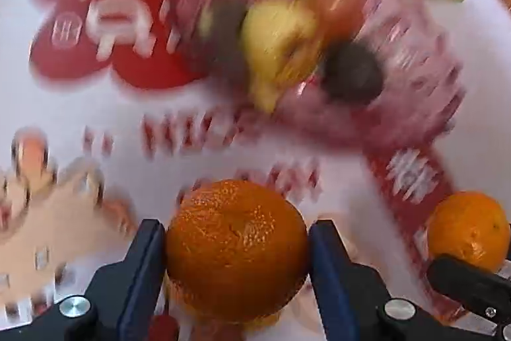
> Camera distance of the mandarin located at (238, 258), in centimetres? Round it.
10
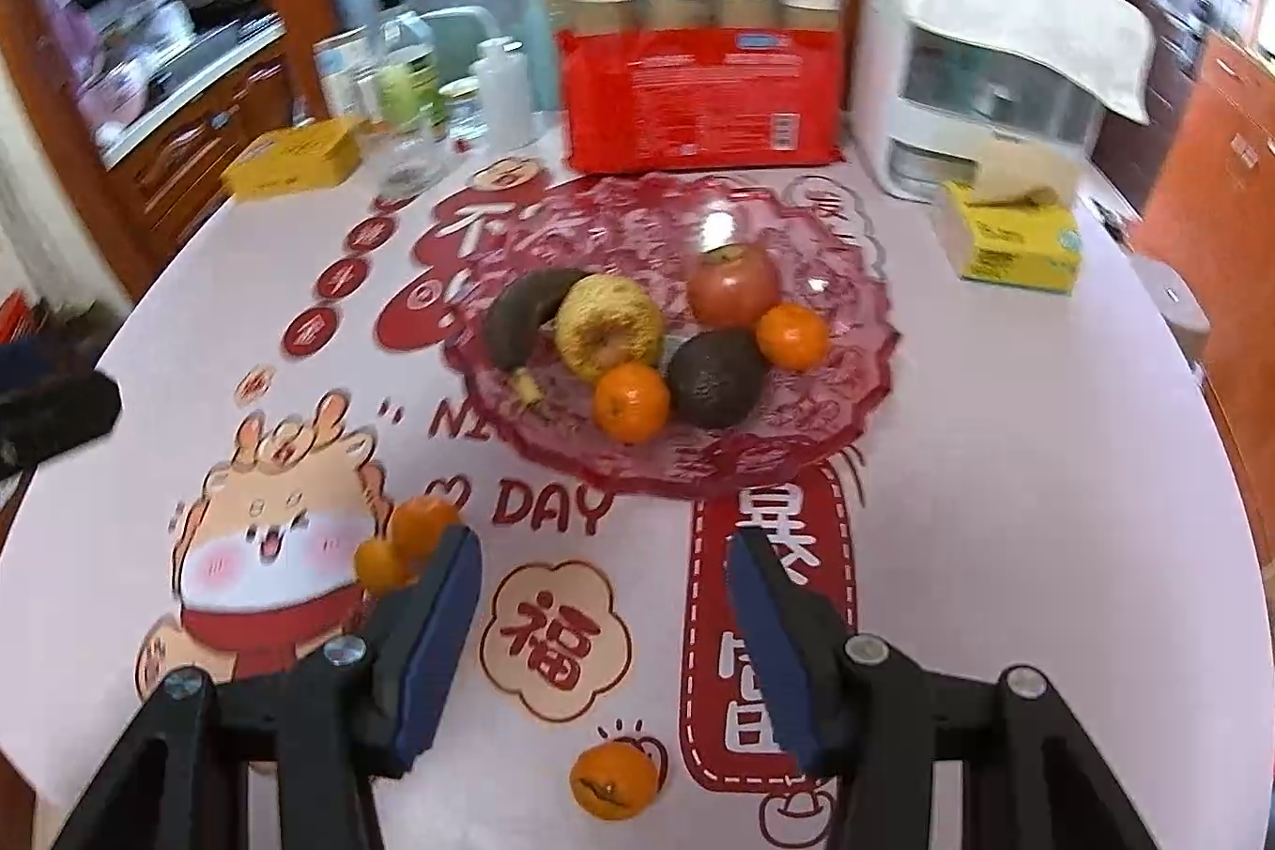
> Camera distance of the orange located at (629, 409), in centimetres? Round it.
31
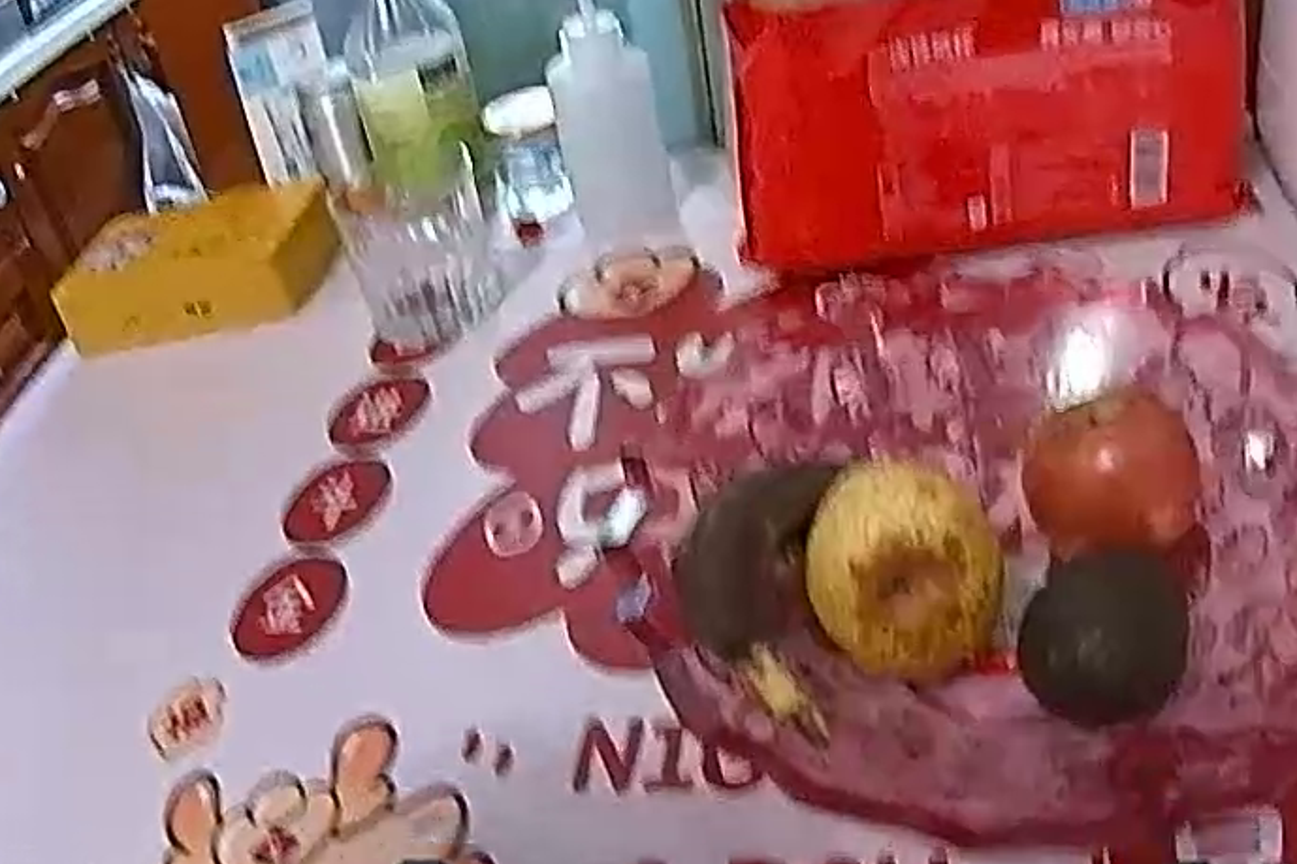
> Camera distance of the yellowish fruit located at (898, 563), in centimetres? Round it.
37
